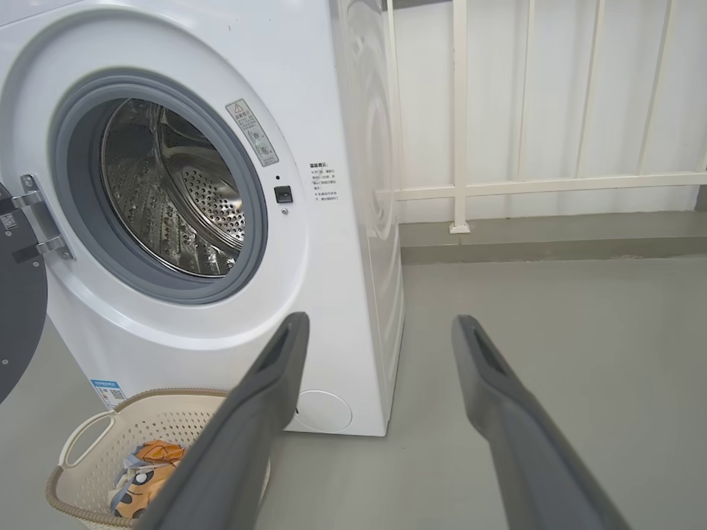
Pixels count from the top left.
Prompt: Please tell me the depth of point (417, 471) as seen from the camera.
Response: ~23.4 inches

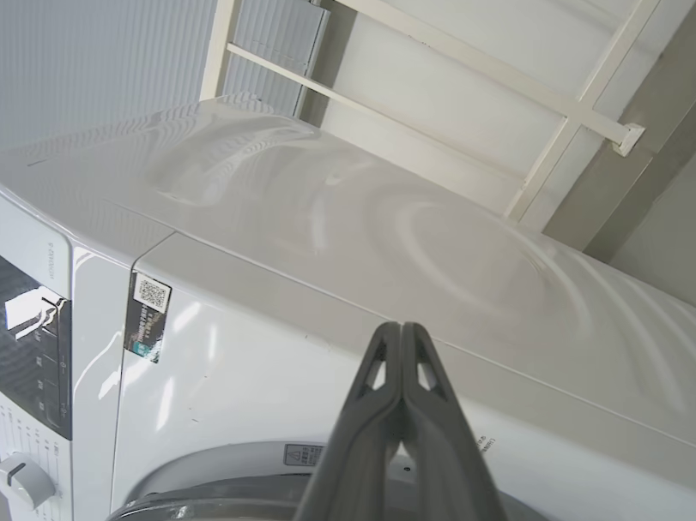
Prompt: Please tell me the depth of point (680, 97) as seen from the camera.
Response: ~33.6 inches

